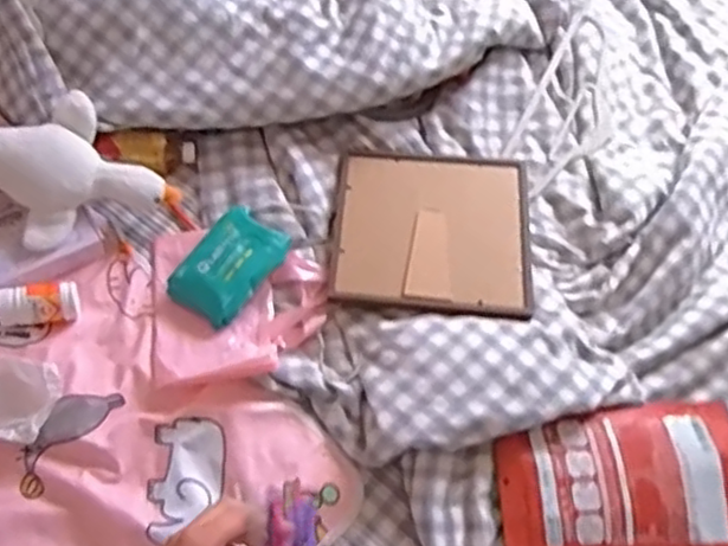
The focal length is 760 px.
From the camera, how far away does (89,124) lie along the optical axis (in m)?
1.06

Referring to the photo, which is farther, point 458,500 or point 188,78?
point 188,78

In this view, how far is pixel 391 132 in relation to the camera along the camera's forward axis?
1213 mm

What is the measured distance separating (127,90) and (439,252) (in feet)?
1.69

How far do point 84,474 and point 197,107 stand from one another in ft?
1.81

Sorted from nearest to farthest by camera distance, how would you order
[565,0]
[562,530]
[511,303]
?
1. [562,530]
2. [511,303]
3. [565,0]

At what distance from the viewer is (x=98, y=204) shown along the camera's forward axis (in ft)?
3.69

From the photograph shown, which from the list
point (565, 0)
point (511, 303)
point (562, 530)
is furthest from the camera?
point (565, 0)

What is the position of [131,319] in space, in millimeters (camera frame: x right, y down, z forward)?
(-323, 64, 1019)

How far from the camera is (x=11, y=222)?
1.02m

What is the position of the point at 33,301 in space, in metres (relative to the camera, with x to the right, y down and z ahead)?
(-0.443, 0.038, 0.965)

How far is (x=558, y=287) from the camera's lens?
1122 millimetres

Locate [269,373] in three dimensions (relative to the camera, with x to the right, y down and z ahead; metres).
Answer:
(-0.125, 0.132, 0.980)

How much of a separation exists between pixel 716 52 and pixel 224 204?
88.0 centimetres

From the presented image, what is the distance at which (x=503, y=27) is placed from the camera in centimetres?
123.4

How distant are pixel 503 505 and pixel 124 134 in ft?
2.41

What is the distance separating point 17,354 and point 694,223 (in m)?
0.97

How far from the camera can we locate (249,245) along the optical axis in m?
1.03

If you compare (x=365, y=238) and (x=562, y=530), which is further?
(x=365, y=238)

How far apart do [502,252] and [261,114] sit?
0.41 m

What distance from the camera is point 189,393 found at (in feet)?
3.17

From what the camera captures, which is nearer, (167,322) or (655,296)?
(167,322)

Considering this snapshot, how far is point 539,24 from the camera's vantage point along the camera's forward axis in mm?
1315
